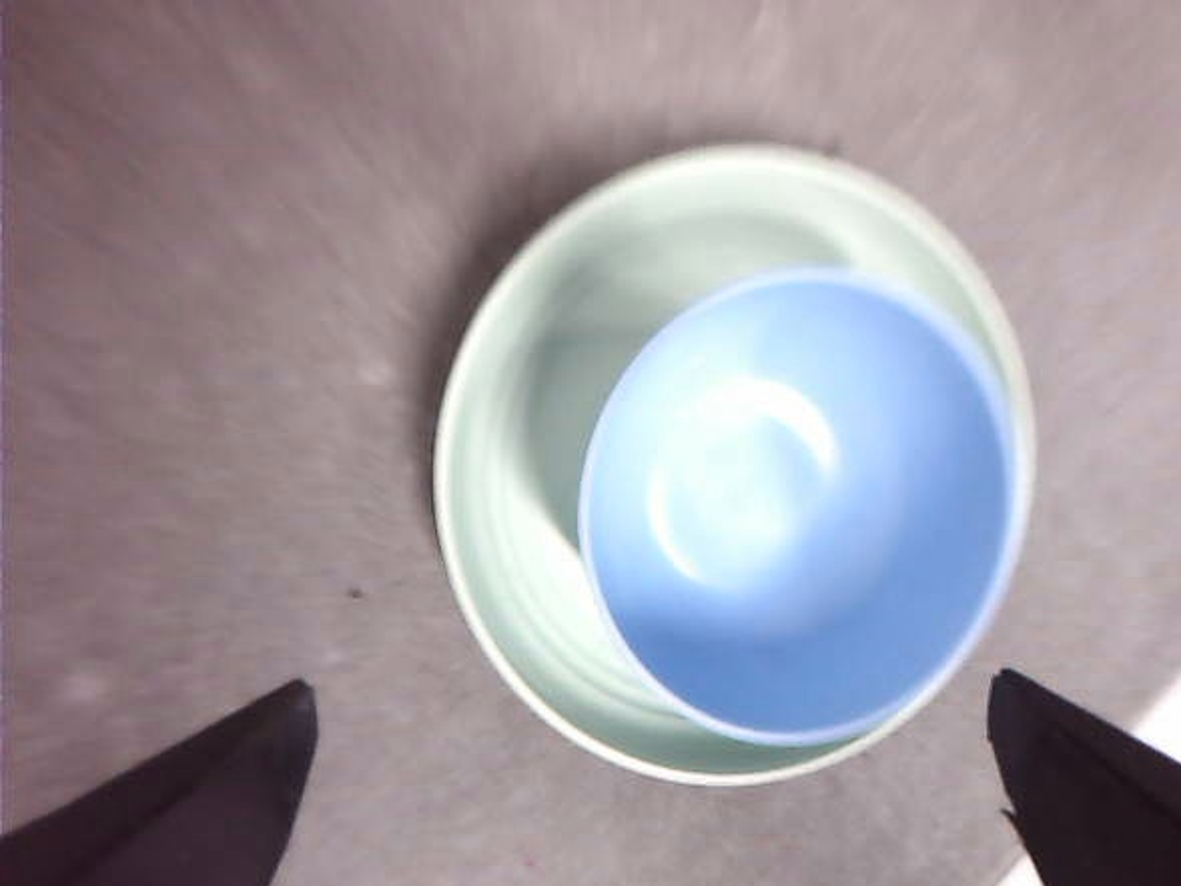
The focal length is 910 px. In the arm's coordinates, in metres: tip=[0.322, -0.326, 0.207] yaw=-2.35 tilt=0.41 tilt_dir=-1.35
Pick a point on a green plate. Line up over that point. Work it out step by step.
Green plate: pixel (684, 225)
Going straight down, the gripper lands at: (538, 565)
Error right in the image ≈ 0.047 m
Error up in the image ≈ 0.109 m
Image right, in the arm's axes = (cos(yaw), sin(yaw)) = (cos(-2.35), sin(-2.35)) = (-0.703, -0.711)
Image up, in the arm's axes = (-sin(yaw), cos(yaw)) = (0.711, -0.703)
Move = error right × image right + error up × image up = 0.047 × (-0.703, -0.711) + 0.109 × (0.711, -0.703) = (0.044, -0.110) m
New position = tip + move = (0.322, -0.326) + (0.044, -0.110) = (0.366, -0.436) m
Length of the move = √(0.044² + (-0.110)²) = 0.118 m
Lined up already (within 0.02 m)? 0.118 ≥ 0.02, so no
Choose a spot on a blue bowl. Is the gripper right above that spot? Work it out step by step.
Blue bowl: pixel (799, 536)
Going straight down, the gripper lands at: (538, 565)
Error right in the image ≈ 0.091 m
Error up in the image ≈ 0.006 m
Image right, in the arm's axes = (cos(yaw), sin(yaw)) = (cos(-2.35), sin(-2.35)) = (-0.703, -0.711)
Image up, in the arm's axes = (-sin(yaw), cos(yaw)) = (0.711, -0.703)
Move = error right × image right + error up × image up = 0.091 × (-0.703, -0.711) + 0.006 × (0.711, -0.703) = (-0.060, -0.069) m
New position = tip + move = (0.322, -0.326) + (-0.060, -0.069) = (0.262, -0.395) m
Length of the move = √((-0.060)² + (-0.069)²) = 0.091 m
Lined up (within 0.02 m)? 0.091 ≥ 0.02, so no
